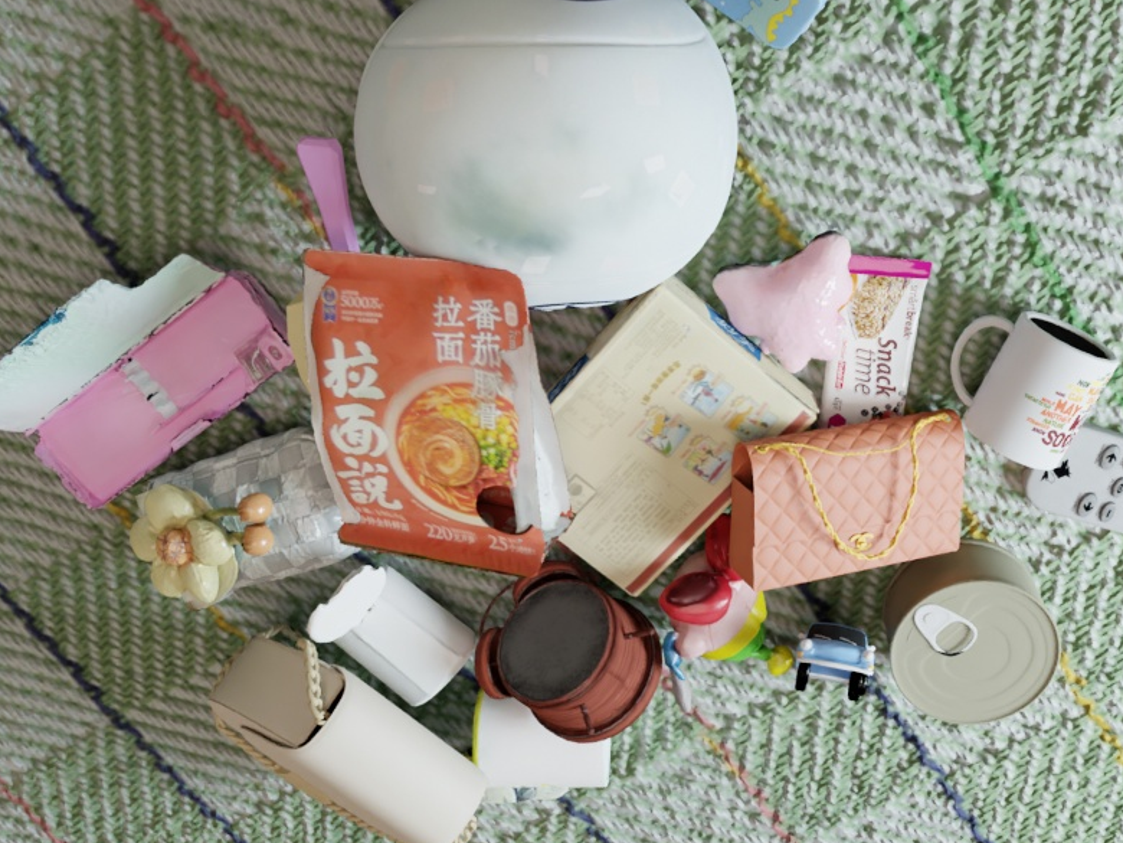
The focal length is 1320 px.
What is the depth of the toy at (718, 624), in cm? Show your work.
Edge pixels: (710, 525), (779, 676)
Physical size ≈ 12.9 cm
Size in the image = √((779 - 710)² + (676 - 525)²) = 166 px
Depth = focal length · physical size / size in the image = 1320 · 12.9 / 166 = 102.6 cm
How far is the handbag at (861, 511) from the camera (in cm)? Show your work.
Edge pixels: (731, 520), (962, 478)
Physical size ≈ 17.2 cm
Size in the image = √((962 - 731)² + (520 - 478)²) = 235 px
Depth = focal length · physical size / size in the image = 1320 · 17.2 / 235 = 96.6 cm
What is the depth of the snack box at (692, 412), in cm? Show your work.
Edge pixels: (561, 544), (759, 348)
Physical size ≈ 20.8 cm
Size in the image = √((759 - 561)² + (544 - 348)²) = 279 px
Depth = focal length · physical size / size in the image = 1320 · 20.8 / 279 = 98.4 cm
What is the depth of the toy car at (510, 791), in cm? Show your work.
Edge pixels: (472, 754), (566, 794)
Physical size ≈ 8.8 cm
Size in the image = √((566 - 472)² + (794 - 754)²) = 102 px
Depth = focal length · physical size / size in the image = 1320 · 8.8 / 102 = 113.9 cm
